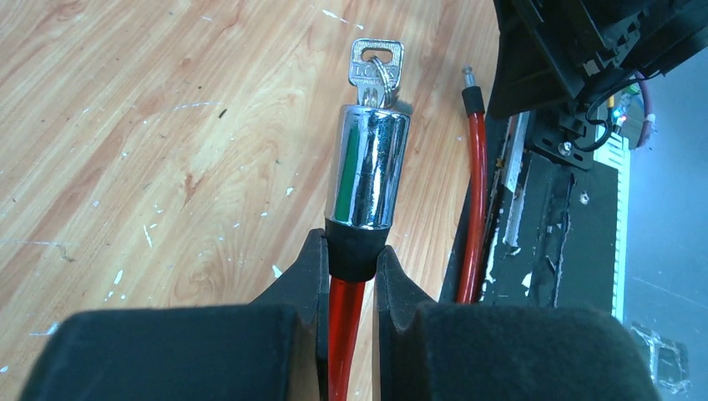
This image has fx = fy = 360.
Operator: Given pixel (203, 83) and pixel (673, 262), return the one farther from the camera.
A) pixel (203, 83)
B) pixel (673, 262)
Robot: B) pixel (673, 262)
Operator: What depth would a depth sensor at the camera report for pixel (593, 35)?
A) 4.2 in
B) 8.3 in
C) 2.1 in
Robot: B) 8.3 in
Operator: Distance from pixel (348, 291) to pixel (203, 83)?
A) 9.6 in
B) 19.9 in
C) 41.3 in
D) 85.7 in
Robot: A) 9.6 in
Operator: Of pixel (278, 344) and pixel (348, 291), which is a longer way from the camera?
A) pixel (278, 344)
B) pixel (348, 291)
Robot: B) pixel (348, 291)
Operator: depth from camera for pixel (107, 298)
A) 27.1 in
B) 8.8 in
C) 15.5 in
D) 47.5 in
Robot: B) 8.8 in
Operator: Could you check if pixel (253, 116) is closer to the camera than 5 in?
A) Yes
B) No
Robot: B) No
Operator: Find the distance between pixel (107, 298) and pixel (278, 344).
A) 9.7 in
B) 14.6 in
Robot: A) 9.7 in
